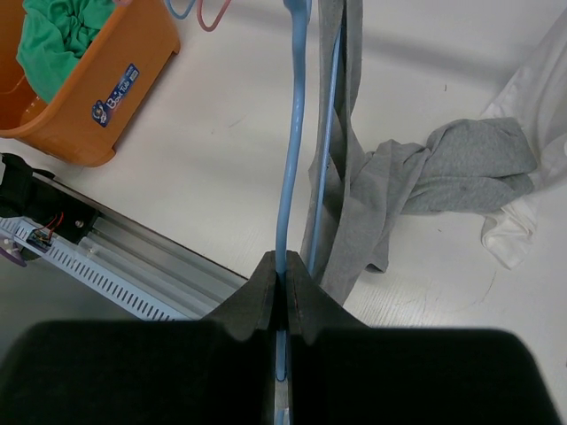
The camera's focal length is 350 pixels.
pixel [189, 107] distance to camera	0.653 m
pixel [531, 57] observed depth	0.463 m
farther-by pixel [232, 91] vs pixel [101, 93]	0.087 m
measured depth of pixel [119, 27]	0.534 m
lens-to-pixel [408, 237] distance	0.506 m
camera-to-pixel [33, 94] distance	0.700 m
